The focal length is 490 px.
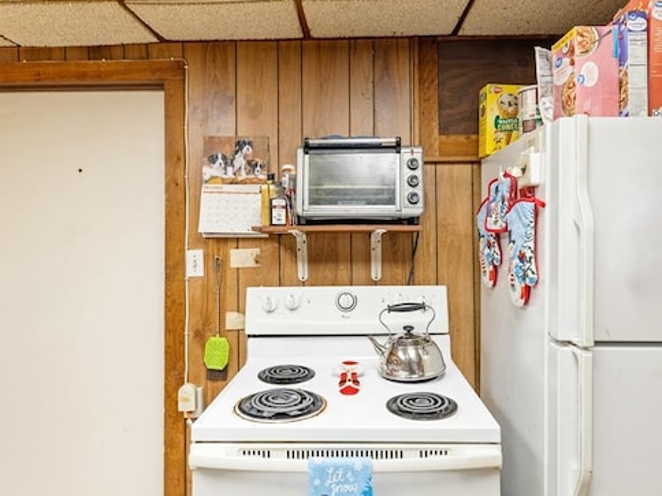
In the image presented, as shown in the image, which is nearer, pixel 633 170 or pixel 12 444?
pixel 633 170

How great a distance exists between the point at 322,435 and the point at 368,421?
0.12 m

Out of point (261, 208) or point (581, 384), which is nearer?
point (581, 384)

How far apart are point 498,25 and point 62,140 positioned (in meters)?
1.76

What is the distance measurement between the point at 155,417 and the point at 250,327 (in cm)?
60

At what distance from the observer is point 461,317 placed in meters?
1.91

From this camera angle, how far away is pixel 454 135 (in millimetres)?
1879

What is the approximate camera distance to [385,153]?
5.42ft

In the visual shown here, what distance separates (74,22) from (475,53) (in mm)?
1456

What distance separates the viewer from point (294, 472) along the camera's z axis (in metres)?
1.18

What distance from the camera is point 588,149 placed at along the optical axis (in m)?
1.15

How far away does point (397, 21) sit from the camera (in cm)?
173

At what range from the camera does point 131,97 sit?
2.00 m

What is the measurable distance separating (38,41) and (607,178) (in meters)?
2.02

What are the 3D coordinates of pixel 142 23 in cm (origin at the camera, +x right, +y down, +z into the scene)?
(-67, -80, 175)

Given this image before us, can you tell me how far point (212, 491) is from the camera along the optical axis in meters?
1.20

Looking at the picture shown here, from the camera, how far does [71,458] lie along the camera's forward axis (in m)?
2.05

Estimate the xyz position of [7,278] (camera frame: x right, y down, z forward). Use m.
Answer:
(-1.33, 0.12, 2.05)

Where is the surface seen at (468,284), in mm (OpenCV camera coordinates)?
(535, 143, 1912)

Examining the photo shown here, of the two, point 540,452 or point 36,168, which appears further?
point 36,168

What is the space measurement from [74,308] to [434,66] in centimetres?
174
